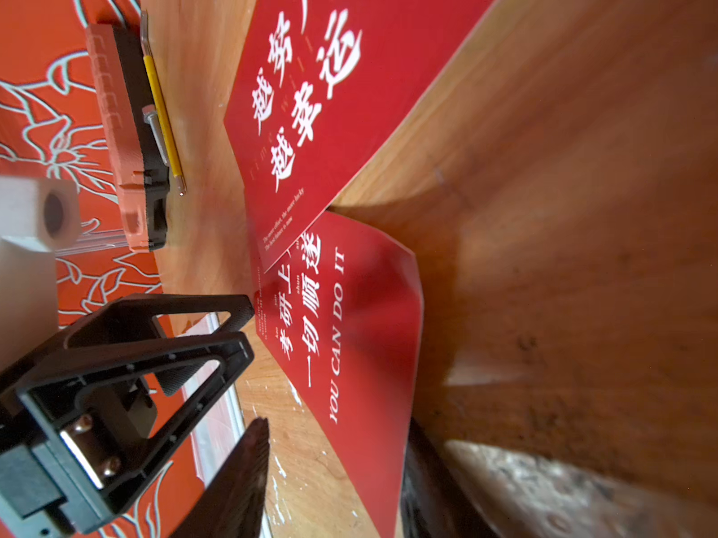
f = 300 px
Question: Point [401, 263] is it farther from camera than point [107, 45]? (Y/N)
Answer: N

Question: Compute the norm of the vector from point [15, 452] to point [398, 207]. Answer in inches. Leave out the unit.
Answer: 6.5

Question: Point [107, 45] is how far from point [319, 381] (inches)? Leave out the unit.
Answer: 17.8

Question: Estimate how far from the lens point [319, 381] is. Answer in inches. Leave out the unit.
Answer: 5.0

